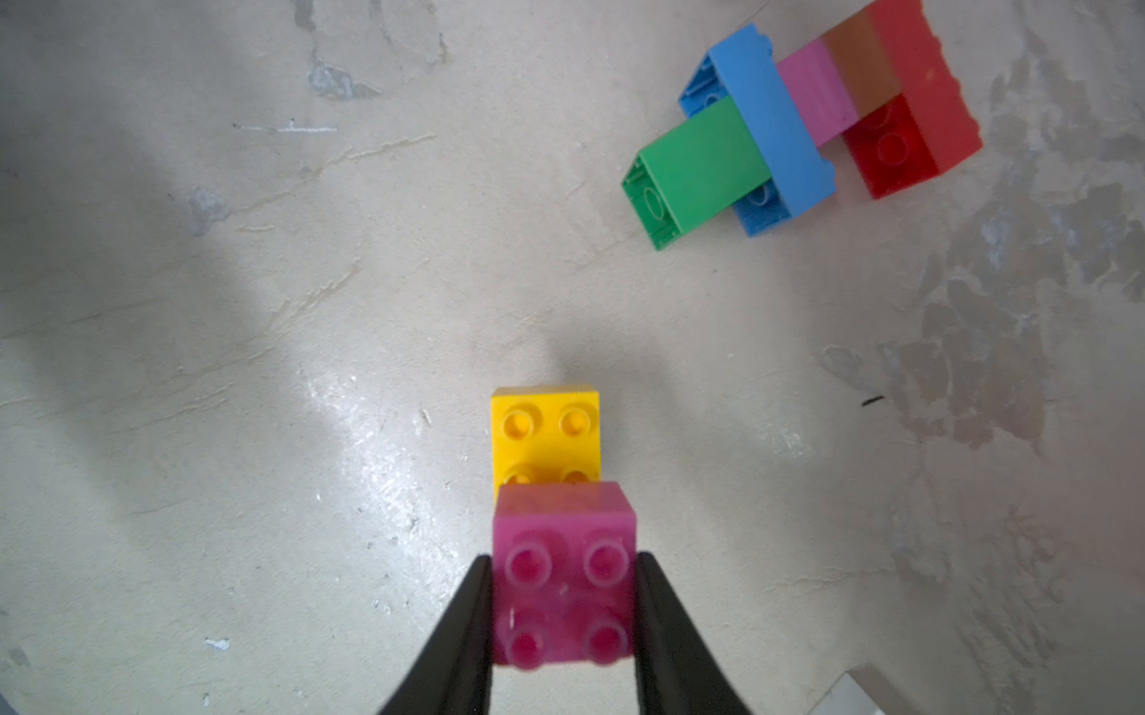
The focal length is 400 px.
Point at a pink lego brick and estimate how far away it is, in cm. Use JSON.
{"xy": [808, 70], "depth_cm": 14.6}
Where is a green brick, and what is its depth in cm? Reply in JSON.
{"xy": [701, 167], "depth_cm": 14.4}
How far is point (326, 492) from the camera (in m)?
0.171
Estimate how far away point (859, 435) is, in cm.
18.7
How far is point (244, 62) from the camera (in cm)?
16.1
